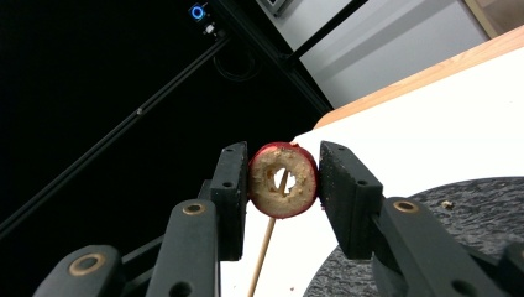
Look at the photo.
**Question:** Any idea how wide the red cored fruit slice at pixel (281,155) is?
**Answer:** Probably around 2.3 centimeters.

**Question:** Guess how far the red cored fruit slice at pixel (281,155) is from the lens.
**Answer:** About 9.0 centimeters.

